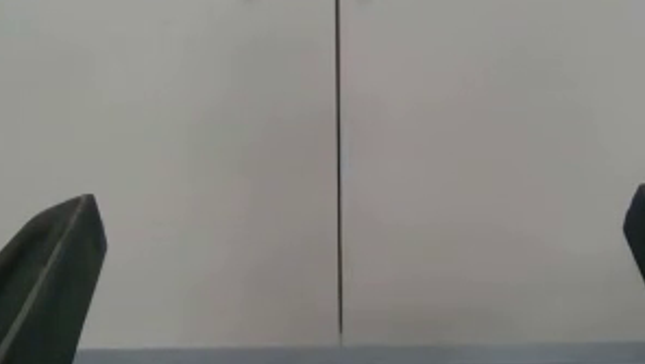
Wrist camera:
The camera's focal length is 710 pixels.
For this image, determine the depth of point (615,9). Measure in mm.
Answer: 520 mm.
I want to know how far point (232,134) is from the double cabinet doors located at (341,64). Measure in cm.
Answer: 10.6 cm.
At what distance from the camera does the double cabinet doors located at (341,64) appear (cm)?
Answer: 54.0 cm.
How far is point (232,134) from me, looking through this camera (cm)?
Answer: 57.6 cm.
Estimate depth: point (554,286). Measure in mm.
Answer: 703 mm.
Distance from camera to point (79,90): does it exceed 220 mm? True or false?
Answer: True.
